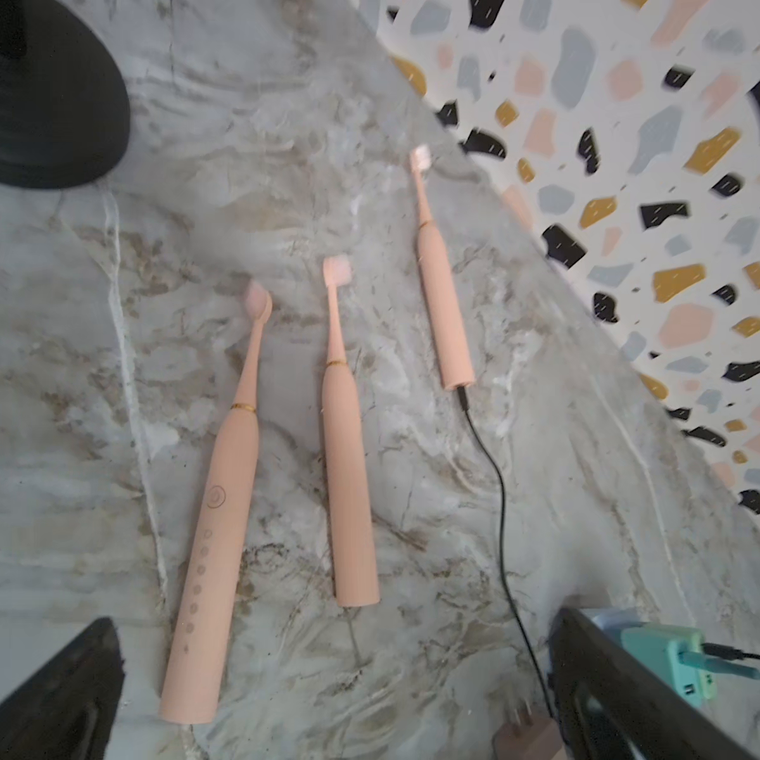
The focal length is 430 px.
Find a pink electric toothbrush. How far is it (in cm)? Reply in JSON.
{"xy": [207, 603], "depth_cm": 19.3}
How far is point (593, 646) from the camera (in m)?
0.078
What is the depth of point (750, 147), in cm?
39.1
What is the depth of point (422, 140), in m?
0.423
